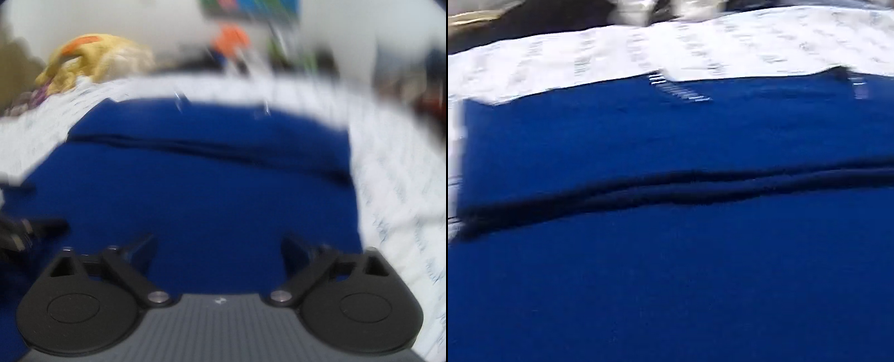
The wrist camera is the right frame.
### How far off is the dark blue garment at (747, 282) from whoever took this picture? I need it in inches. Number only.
7.7

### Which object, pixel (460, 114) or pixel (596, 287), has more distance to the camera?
pixel (460, 114)

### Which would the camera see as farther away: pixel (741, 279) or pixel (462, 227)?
pixel (462, 227)

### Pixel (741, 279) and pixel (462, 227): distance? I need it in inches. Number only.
5.8

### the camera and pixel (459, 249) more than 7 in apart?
yes

